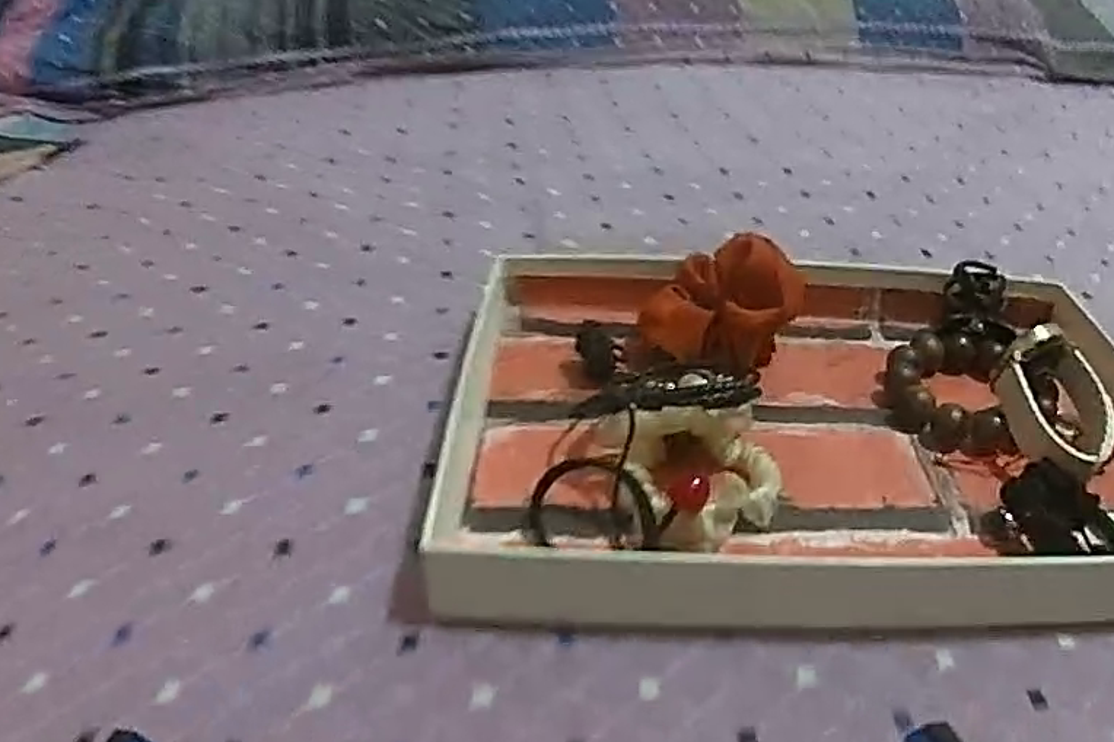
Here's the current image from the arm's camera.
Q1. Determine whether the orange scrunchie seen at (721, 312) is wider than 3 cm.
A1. yep

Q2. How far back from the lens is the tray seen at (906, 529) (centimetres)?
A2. 34.1 cm

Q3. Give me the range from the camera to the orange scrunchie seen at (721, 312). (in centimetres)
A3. 40.6 cm

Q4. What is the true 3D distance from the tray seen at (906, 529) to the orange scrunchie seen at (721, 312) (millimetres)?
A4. 133 mm

